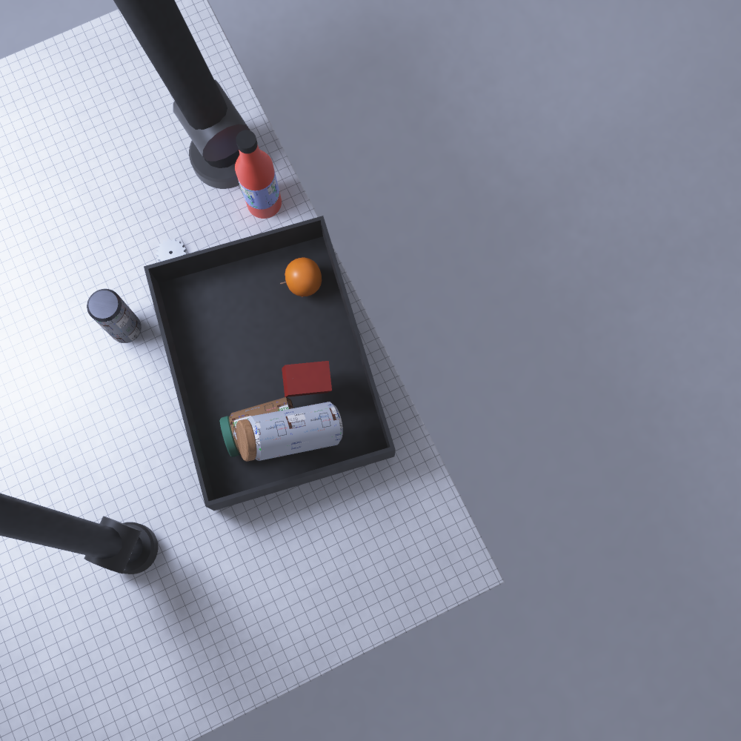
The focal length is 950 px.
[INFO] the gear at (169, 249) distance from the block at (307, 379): 0.4 meters
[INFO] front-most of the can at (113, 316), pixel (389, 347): the can at (113, 316)
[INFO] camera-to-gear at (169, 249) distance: 1.6 meters
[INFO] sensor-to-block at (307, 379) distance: 1.4 meters
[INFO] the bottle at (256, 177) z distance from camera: 1.5 meters
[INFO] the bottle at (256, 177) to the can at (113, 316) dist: 0.3 meters
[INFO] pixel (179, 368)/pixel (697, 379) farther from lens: pixel (697, 379)
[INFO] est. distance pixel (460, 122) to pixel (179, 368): 1.3 meters
